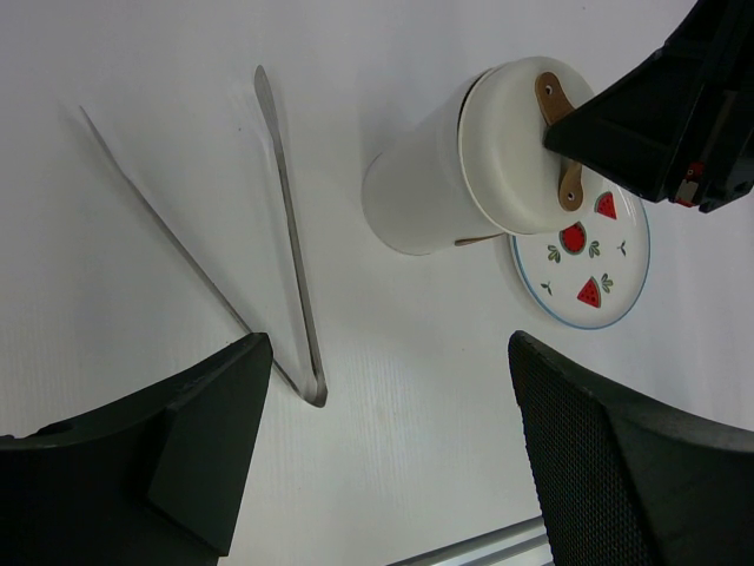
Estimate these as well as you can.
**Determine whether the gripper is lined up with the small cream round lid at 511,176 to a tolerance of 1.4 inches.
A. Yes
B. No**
B. No

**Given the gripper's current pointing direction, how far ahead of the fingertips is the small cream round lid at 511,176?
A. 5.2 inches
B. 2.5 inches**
A. 5.2 inches

